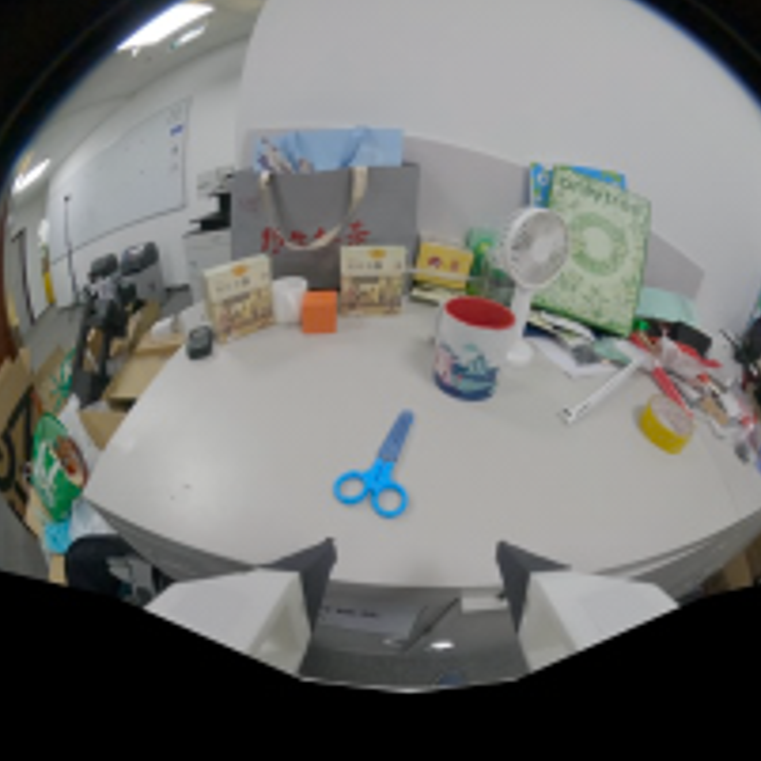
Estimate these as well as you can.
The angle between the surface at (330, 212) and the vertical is 5 degrees.
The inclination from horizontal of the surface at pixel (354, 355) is 0 degrees.
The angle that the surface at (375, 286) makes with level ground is 89 degrees.
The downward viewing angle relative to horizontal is 37 degrees.
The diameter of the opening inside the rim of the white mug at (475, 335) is 3.0in.
